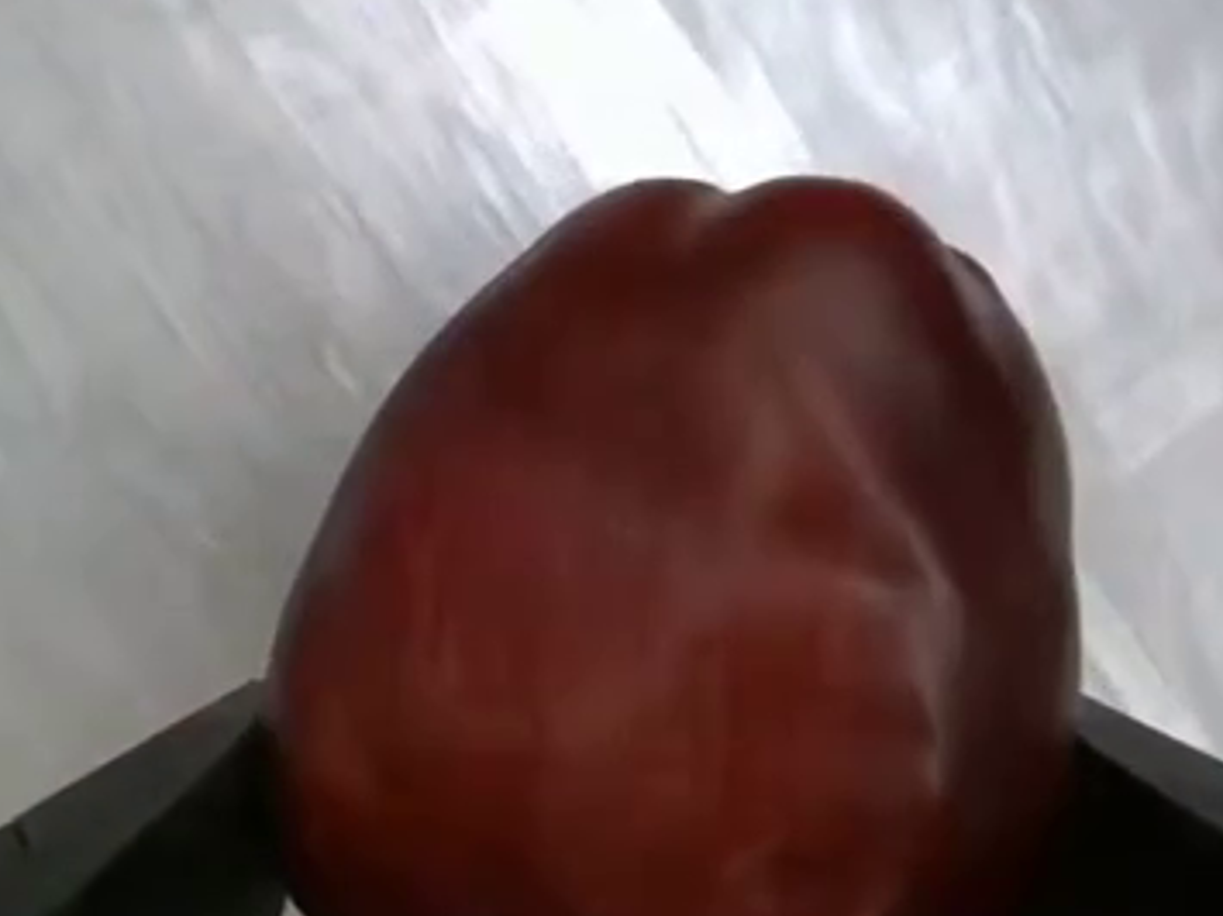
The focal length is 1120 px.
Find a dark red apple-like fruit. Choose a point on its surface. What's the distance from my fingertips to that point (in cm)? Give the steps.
Where the fingertips would meet: at (640, 733), depth ≈ 10.9 cm
Dark red apple-like fruit: at (680, 635), depth ≈ 7.7 cm
Forward = object depth - fingertip depth = 7.7 - 10.9 = -3.2 cm
Right of the fingertips ≈ 0.0 cm
Down from the fingertips ≈ -1.2 cm
Distance = √(forward² + right² + down²) = √((-3.2)² + 0.0² + (-1.2)²) = 3.4 cm
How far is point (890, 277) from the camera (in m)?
0.081
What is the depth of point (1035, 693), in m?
0.082
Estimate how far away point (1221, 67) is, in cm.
12.6
